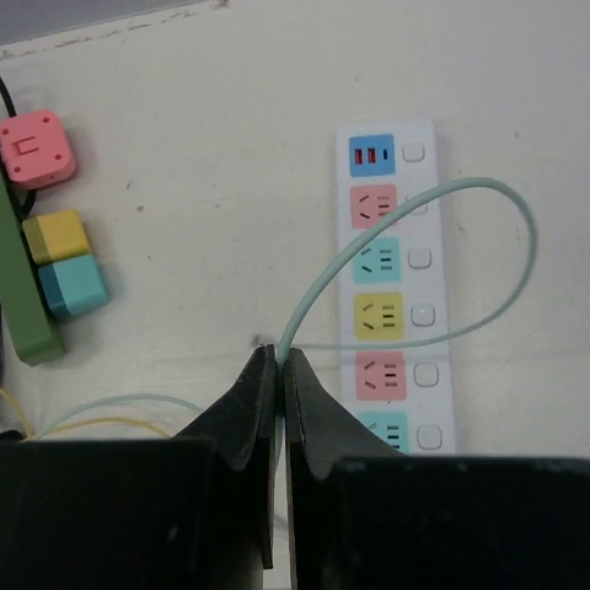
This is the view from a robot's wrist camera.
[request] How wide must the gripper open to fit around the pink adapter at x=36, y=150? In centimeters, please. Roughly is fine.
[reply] I'd put it at 6 cm.
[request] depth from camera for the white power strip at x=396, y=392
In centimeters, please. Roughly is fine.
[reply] Estimated at 34 cm.
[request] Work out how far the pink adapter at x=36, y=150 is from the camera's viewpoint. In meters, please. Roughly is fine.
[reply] 0.42 m from the camera.
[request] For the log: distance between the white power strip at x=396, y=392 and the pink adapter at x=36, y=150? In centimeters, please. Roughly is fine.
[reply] Estimated: 37 cm.
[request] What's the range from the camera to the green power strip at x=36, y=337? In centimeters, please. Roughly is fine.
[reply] Maybe 37 cm.
